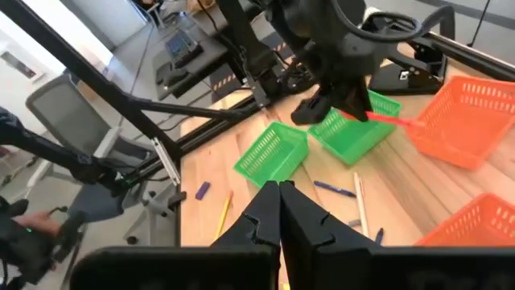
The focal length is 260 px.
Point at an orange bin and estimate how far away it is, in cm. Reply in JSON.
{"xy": [467, 116], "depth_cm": 46.0}
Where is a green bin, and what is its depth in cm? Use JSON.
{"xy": [269, 162], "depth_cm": 62.8}
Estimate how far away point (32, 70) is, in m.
4.32
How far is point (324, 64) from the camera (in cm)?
34.5
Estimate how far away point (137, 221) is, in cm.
196.2
